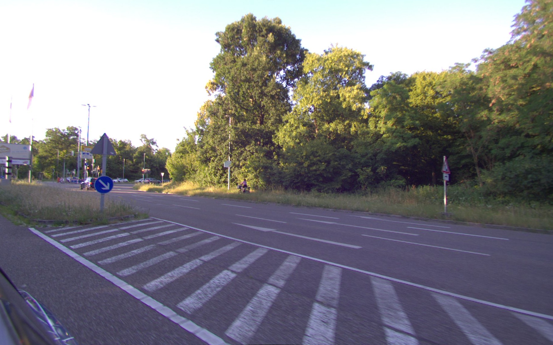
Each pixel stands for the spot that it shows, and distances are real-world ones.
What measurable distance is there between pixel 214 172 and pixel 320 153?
14771 millimetres

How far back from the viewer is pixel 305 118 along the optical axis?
30.7 meters

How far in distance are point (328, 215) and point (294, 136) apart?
49.8 feet

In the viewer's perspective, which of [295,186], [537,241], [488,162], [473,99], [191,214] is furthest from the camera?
[488,162]

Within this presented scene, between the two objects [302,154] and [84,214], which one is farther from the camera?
[302,154]

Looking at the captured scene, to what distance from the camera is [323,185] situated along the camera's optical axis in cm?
2605

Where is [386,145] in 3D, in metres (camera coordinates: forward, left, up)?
(25.23, -10.08, 2.19)

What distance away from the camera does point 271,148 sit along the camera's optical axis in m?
34.9

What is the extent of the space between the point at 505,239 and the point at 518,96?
40.3 feet

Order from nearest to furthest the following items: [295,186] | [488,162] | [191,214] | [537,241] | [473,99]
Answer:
1. [537,241]
2. [191,214]
3. [473,99]
4. [295,186]
5. [488,162]

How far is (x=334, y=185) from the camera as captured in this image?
85.2 ft

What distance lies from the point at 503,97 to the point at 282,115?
69.9ft

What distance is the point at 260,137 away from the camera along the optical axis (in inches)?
1329

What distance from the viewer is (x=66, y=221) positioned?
8.60 metres

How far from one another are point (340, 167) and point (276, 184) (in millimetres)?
6583

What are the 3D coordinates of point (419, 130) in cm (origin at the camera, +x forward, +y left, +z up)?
(3057, -1564, 431)

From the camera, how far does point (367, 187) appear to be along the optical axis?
31506mm

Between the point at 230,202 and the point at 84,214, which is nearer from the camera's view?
the point at 84,214

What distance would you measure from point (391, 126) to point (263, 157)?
12960 mm

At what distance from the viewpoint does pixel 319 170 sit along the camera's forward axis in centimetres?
3020

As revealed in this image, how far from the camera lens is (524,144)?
17533 millimetres

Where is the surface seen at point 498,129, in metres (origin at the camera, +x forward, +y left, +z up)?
(18.72, -14.73, 2.65)
